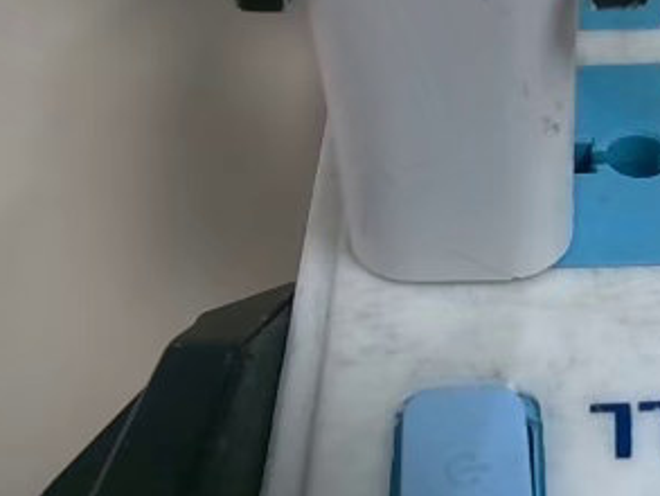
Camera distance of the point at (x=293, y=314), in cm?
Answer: It's 9.1 centimeters away.
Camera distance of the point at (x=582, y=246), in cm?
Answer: It's 8.8 centimeters away.
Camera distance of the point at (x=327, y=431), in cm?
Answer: It's 8.0 centimeters away.
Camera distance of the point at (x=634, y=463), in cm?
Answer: It's 7.3 centimeters away.
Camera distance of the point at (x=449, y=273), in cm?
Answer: It's 8.7 centimeters away.
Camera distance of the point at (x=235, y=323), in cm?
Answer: It's 9.0 centimeters away.
